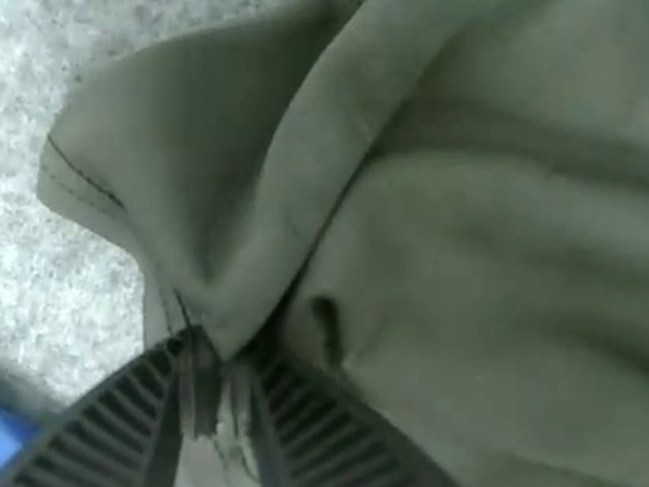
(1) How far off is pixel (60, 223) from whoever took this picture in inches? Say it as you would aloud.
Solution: Six inches.
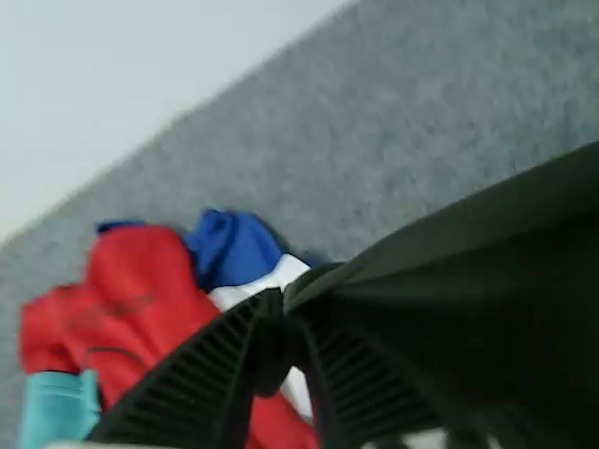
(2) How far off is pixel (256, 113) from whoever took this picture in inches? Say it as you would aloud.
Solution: Eighteen inches.
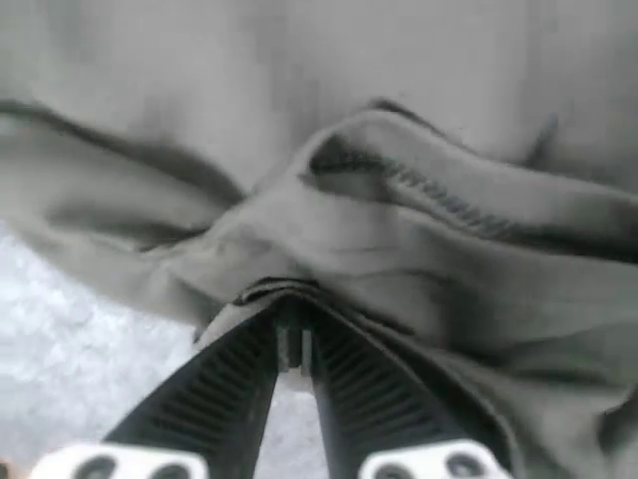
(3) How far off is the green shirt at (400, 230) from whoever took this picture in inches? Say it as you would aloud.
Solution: Four inches.
